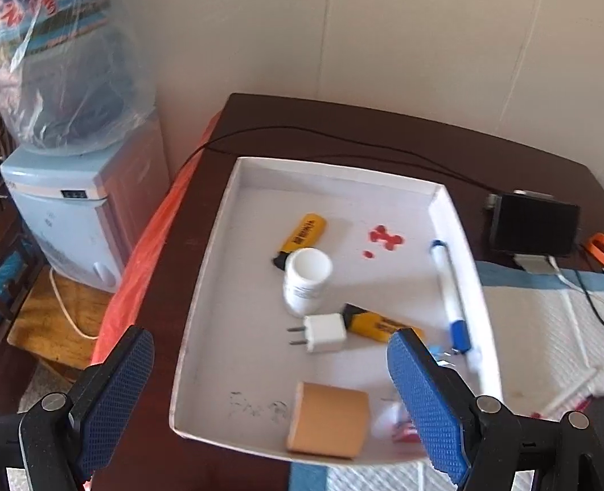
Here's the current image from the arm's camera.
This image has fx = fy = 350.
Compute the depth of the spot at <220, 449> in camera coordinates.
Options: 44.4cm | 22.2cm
22.2cm
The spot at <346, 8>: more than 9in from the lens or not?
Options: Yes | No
Yes
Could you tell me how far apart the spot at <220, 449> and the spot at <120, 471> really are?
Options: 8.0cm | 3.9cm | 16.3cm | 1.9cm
8.0cm
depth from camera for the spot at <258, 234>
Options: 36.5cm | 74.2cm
36.5cm
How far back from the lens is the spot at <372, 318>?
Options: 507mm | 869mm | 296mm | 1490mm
296mm
